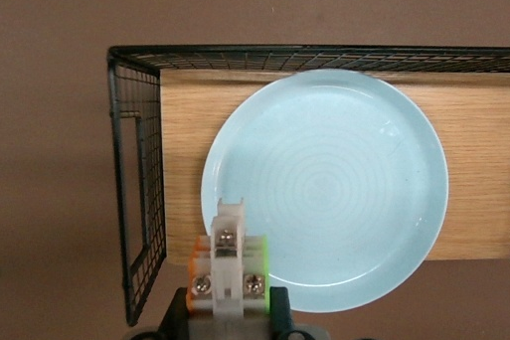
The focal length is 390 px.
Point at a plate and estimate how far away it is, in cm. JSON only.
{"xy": [331, 157], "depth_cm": 29.5}
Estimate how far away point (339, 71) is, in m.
0.267
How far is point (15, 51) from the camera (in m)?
0.423
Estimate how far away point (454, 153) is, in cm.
30.2
